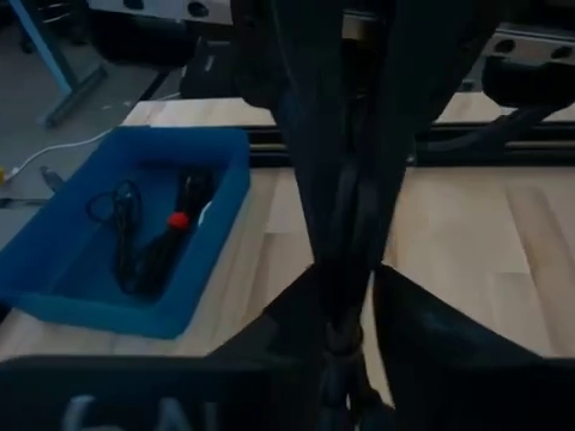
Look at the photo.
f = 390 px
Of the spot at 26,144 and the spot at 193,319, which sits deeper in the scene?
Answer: spot at 26,144
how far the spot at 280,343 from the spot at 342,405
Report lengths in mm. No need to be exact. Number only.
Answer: 52
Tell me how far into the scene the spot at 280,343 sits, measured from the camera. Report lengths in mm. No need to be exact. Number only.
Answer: 63
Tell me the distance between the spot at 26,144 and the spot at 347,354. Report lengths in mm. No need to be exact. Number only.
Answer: 2770
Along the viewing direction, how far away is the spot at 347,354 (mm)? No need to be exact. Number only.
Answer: 98
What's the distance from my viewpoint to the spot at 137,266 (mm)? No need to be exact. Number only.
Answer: 427
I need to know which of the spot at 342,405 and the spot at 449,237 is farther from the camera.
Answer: spot at 449,237
